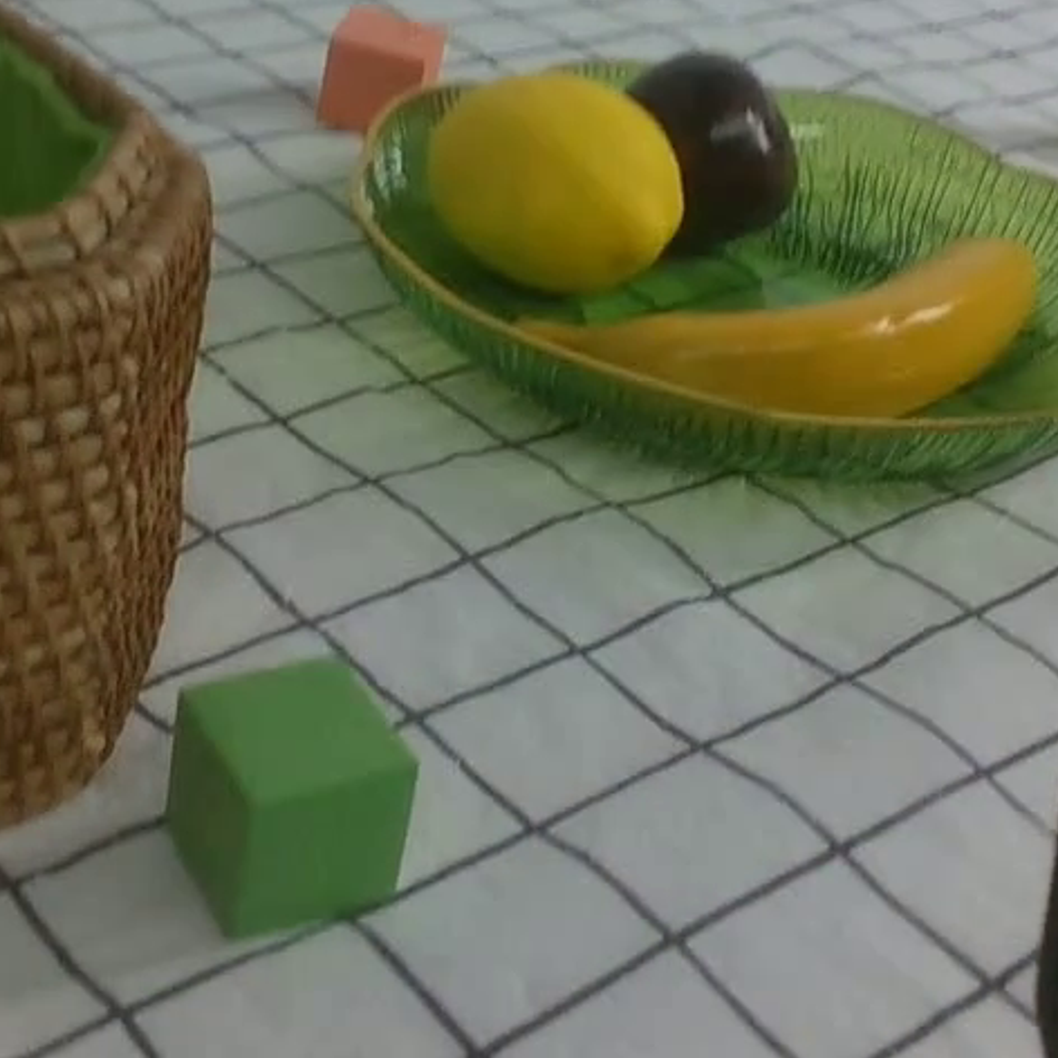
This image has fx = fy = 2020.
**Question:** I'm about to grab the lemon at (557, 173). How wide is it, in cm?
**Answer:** roughly 7.6 cm

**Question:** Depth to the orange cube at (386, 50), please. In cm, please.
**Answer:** 73.6 cm.

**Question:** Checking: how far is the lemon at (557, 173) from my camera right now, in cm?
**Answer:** It's roughly 60.1 cm from the lens.

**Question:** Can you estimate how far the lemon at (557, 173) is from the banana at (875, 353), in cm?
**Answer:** 10.8 cm or so.

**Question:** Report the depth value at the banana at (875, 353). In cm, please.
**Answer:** Roughly 56.7 cm from the viewpoint.

